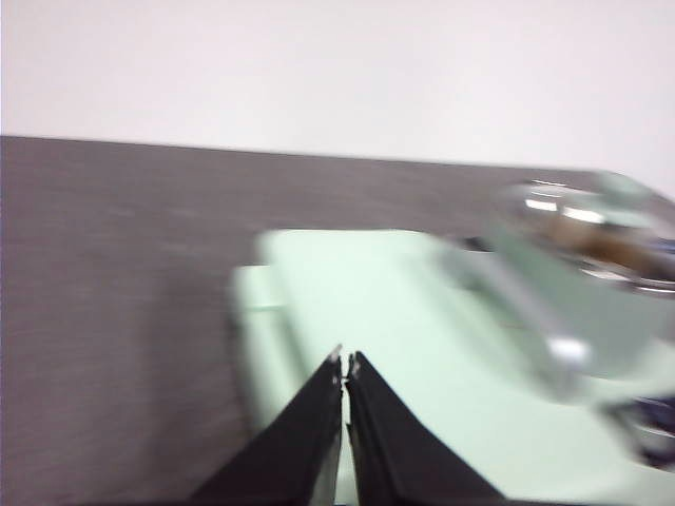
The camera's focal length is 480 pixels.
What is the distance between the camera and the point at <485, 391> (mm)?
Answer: Around 279 mm.
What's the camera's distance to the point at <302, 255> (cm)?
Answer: It's about 36.4 cm away.
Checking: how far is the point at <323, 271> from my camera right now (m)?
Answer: I'd estimate 0.353 m.
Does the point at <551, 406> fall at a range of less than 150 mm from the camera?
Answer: no
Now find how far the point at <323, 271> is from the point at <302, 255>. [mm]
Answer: Close to 23 mm.
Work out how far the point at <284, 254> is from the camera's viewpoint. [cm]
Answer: Somewhere near 36.2 cm.
